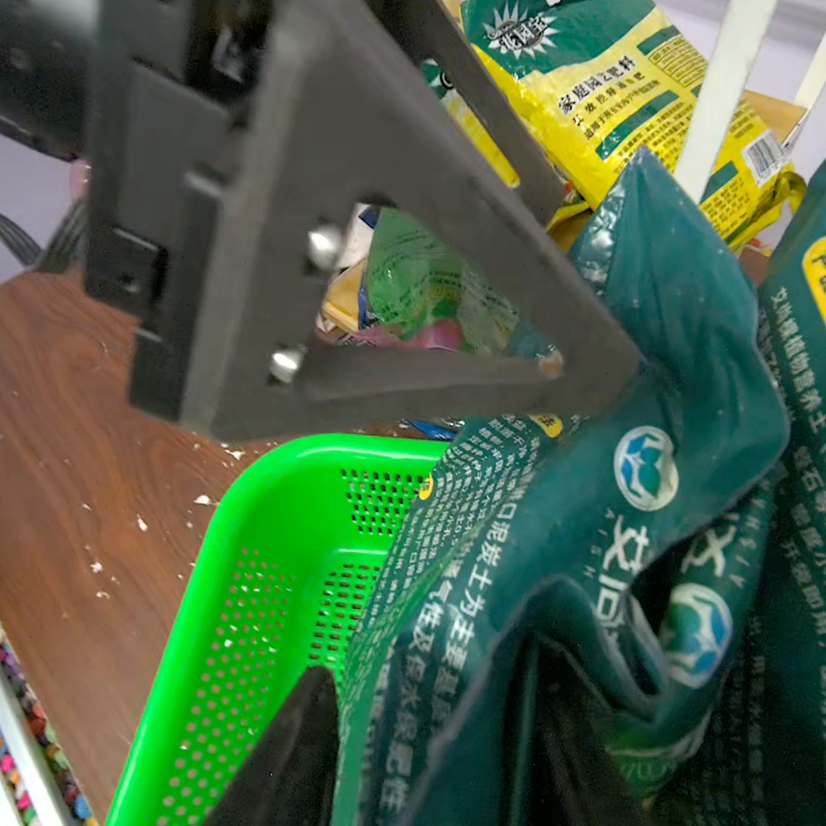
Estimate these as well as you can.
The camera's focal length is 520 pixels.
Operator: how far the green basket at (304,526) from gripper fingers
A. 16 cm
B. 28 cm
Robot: B
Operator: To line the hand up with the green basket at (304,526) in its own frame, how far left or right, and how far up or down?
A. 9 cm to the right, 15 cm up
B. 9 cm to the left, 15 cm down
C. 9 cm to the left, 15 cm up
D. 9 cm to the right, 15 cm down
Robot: B
